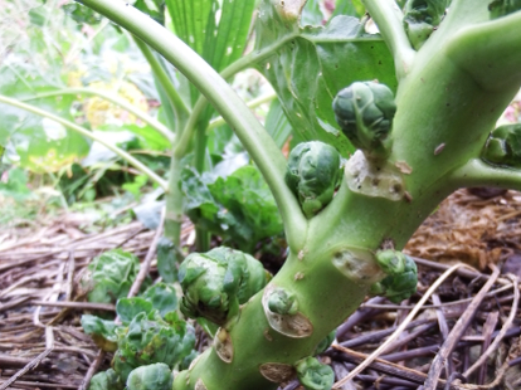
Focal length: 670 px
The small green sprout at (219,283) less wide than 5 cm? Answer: Yes
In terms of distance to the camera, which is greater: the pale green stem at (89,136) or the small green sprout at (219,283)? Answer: pale green stem
